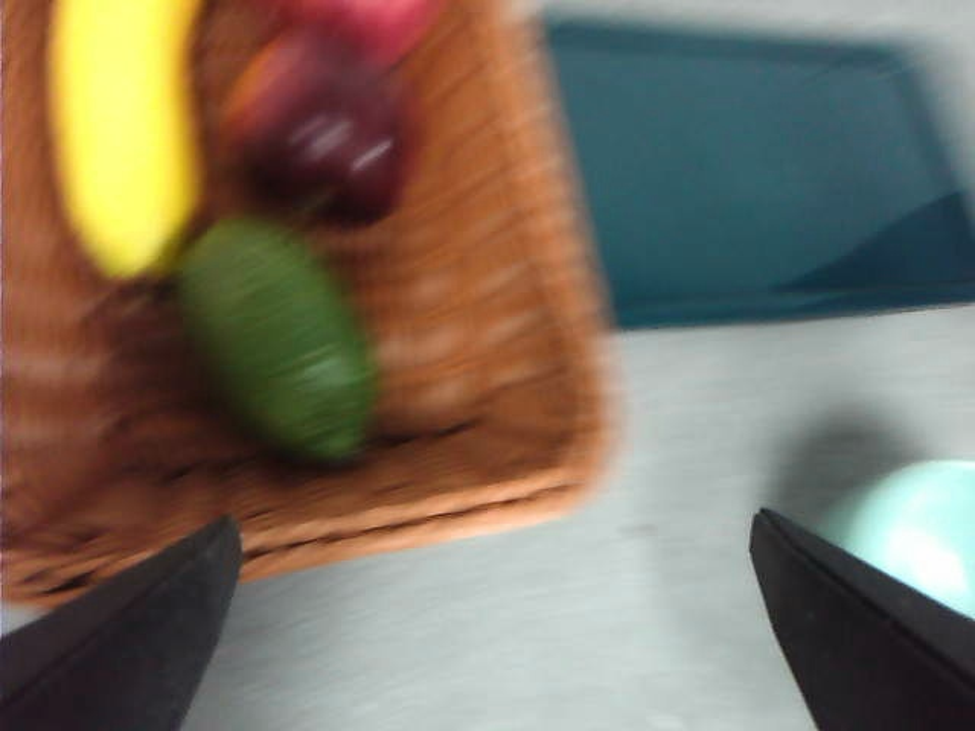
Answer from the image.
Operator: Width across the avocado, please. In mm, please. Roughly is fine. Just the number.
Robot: 50
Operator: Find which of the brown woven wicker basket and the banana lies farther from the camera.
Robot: brown woven wicker basket
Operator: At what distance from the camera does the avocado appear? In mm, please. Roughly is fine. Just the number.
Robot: 221
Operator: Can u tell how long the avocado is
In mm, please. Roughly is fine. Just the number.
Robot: 88
